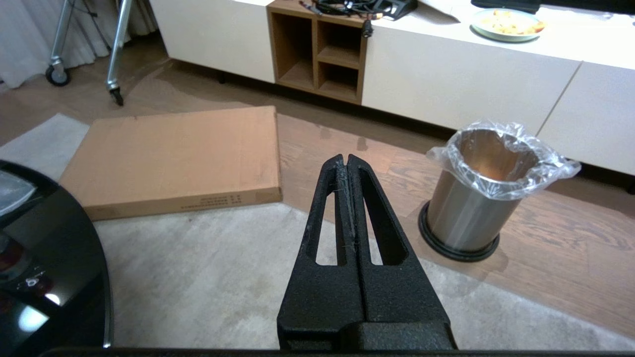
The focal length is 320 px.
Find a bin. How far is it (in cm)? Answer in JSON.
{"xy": [483, 194], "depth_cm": 66.2}
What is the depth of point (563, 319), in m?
0.787
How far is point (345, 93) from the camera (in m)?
1.269
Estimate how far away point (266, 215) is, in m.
1.027
